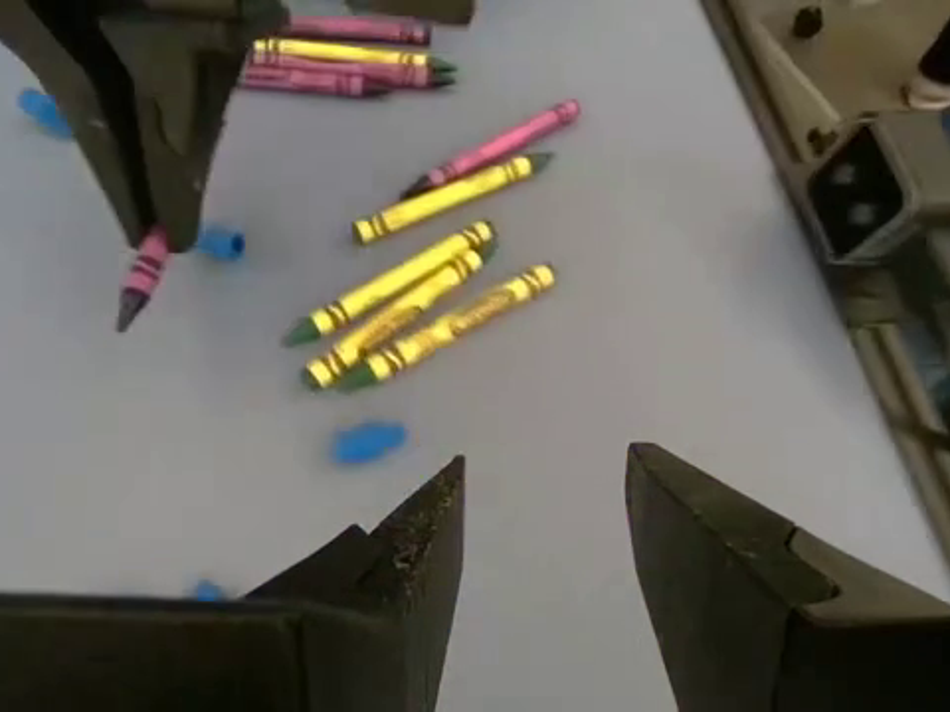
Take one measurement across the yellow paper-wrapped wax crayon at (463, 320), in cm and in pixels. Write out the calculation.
Actual size ~ 9.0 cm
Endpoints: (340, 386), (553, 273)
Size in pixels = sqrt((553 - 340)**2 + (386 - 273)**2) = 241 px
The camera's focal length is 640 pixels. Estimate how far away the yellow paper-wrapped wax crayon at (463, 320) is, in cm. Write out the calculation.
Distance = focal length * actual size / size in pixels = 640 * 9.0 / 241 = 23.9 cm
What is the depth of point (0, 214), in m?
0.25
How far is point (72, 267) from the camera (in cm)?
24.0
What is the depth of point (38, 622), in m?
0.04
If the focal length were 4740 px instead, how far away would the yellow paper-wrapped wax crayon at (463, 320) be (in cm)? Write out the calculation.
Distance = focal length * actual size / size in pixels = 4740 * 9.0 / 241 = 177.0 cm
